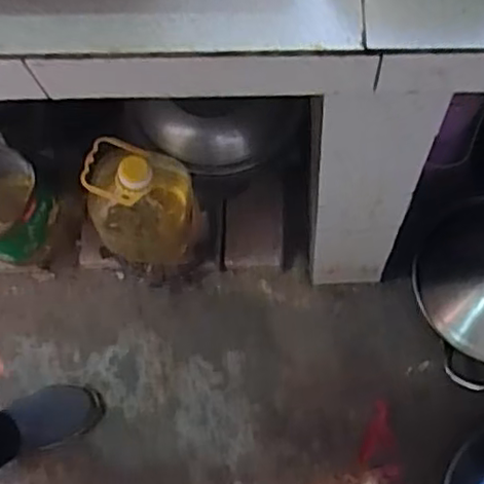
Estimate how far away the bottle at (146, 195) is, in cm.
110.2
